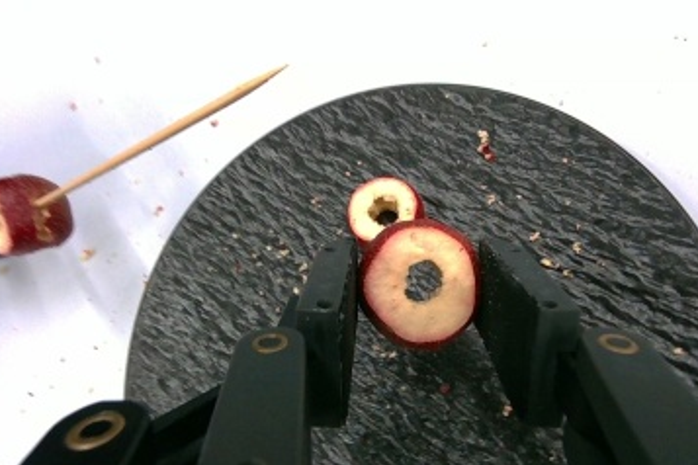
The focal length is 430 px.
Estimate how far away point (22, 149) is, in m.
0.250
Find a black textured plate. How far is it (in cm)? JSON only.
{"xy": [566, 190], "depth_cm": 15.7}
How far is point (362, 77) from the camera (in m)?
0.216
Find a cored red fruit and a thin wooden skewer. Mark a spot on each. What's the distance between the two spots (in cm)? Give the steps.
Cored red fruit: at (421, 317), depth ~ 10.0 cm
Thin wooden skewer: at (237, 92), depth ~ 22.7 cm
Gap in the image plane ~ 12.9 cm
Depth gap = 22.7 - 10.0 = 12.7 cm
Distance = sqrt(gap in the image plane**2 + depth gap**2) = sqrt(12.9**2 + 12.7**2) = 18.1 cm
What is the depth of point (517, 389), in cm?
8.0
